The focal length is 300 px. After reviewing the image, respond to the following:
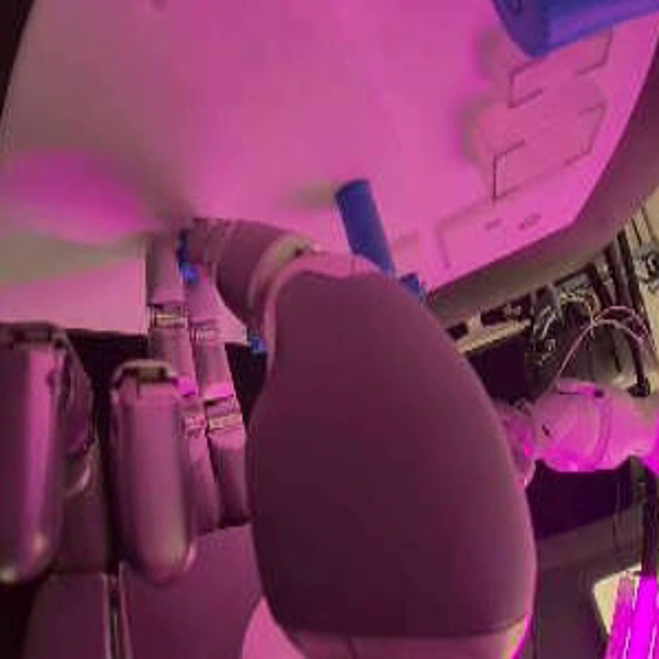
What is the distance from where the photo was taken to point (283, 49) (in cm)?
7.5

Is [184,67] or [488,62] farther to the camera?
[488,62]

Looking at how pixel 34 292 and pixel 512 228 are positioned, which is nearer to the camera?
pixel 34 292

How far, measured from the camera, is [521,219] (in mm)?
223

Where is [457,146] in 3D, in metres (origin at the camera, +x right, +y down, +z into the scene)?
(0.067, -0.074, 0.137)

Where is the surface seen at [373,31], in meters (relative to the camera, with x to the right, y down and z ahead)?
(0.018, -0.075, 0.078)

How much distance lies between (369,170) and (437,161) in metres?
0.040

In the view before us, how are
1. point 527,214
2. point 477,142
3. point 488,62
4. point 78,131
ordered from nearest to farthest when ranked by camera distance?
point 78,131, point 488,62, point 477,142, point 527,214

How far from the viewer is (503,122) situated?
114 millimetres

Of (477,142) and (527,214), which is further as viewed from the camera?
(527,214)

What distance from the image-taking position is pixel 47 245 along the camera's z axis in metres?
0.091

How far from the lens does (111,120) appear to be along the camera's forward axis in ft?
0.220

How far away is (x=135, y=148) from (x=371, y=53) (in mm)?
84

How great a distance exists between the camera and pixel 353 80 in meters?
0.092

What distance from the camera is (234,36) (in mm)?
66

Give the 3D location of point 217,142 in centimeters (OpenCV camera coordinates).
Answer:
(-3.9, -5.5, 9.5)

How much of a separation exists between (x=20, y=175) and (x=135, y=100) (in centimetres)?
4.9

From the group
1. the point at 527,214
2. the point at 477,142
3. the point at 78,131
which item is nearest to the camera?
the point at 78,131

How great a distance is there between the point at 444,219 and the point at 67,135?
0.697 feet

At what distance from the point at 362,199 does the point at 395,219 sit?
0.223 ft

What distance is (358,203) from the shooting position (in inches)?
4.80

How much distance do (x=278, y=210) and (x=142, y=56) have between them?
89 mm

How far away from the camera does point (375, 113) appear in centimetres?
10.8
